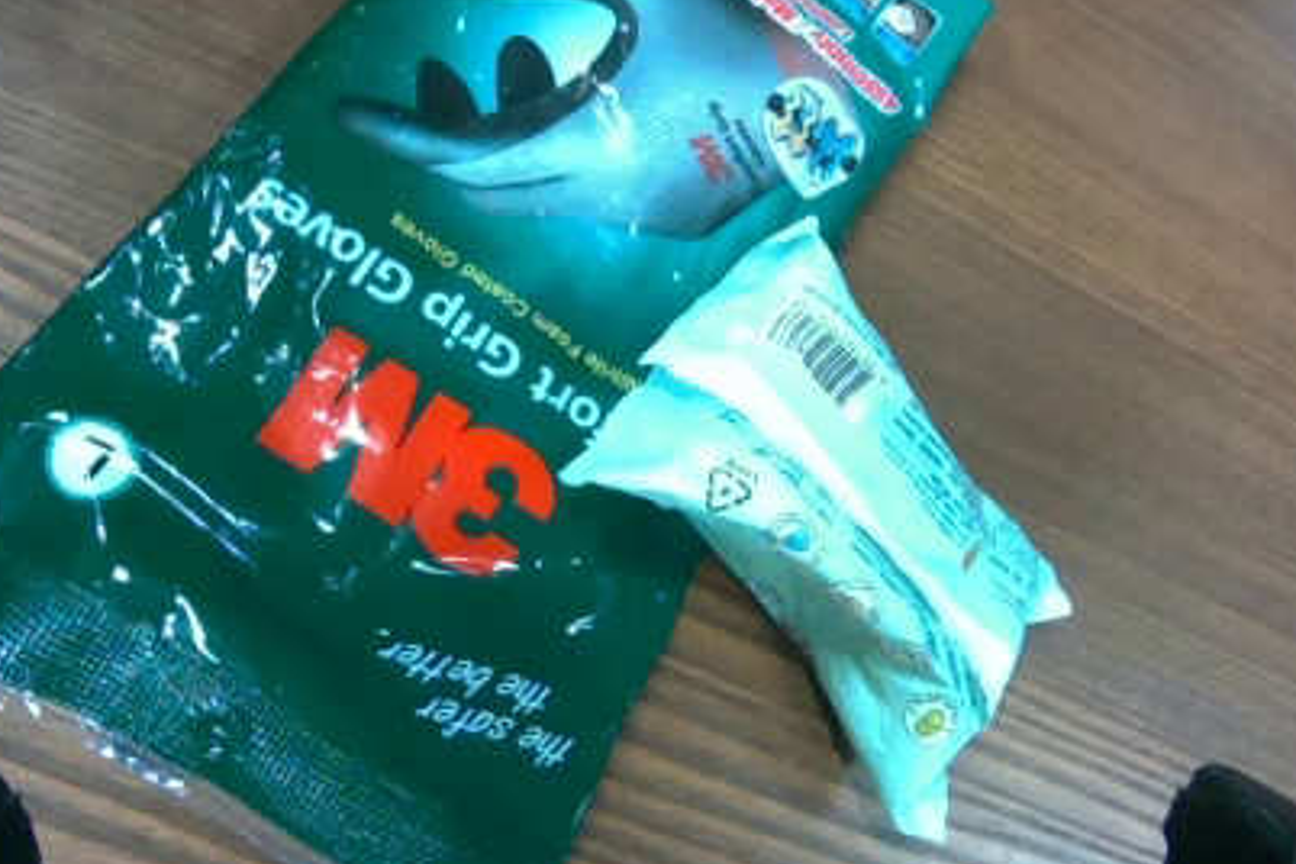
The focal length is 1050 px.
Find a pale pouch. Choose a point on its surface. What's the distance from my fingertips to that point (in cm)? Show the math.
Where the fingertips would meet: pixel (613, 833), depth: about 9.5 cm
Pale pouch: pixel (849, 510), depth: about 21.6 cm
Ahead = object depth - fingertip depth = 21.6 - 9.5 = 12.1 cm
Right of the fingertips: about 4.7 cm
Down from the fingertips: about -2.4 cm
Straight-line distance = sqrt(ahead^2 + right^2 + down^2) = sqrt(12.1^2 + 4.7^2 + (-2.4)^2) = 13.2 cm
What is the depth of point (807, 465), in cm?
21.5
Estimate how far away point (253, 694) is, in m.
0.200
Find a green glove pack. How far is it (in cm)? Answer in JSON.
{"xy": [433, 401], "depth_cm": 21.8}
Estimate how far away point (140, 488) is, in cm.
19.9
